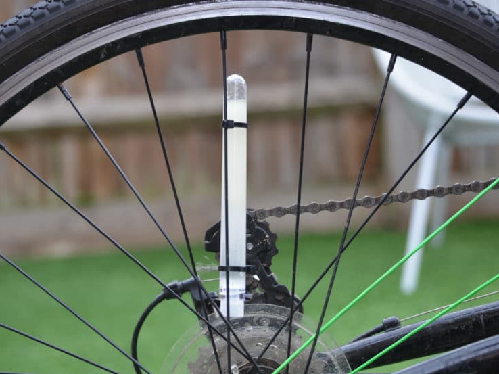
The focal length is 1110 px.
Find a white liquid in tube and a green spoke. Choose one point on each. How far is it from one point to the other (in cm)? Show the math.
White liquid in tube: pixel (234, 201), depth ~ 87.2 cm
Green spoke: pixel (450, 308), depth ~ 85.0 cm
Difference in the image plane ~ 18.6 cm
Depth difference = 87.2 - 85.0 = 2.2 cm
Distance = sqrt(difference in the image plane**2 + depth difference**2) = sqrt(18.6**2 + 2.2**2) = 18.7 cm
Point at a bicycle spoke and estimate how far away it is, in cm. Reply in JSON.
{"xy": [346, 226], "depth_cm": 80.2}
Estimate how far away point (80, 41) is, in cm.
80.2
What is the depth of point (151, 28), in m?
0.804
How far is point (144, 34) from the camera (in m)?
0.807
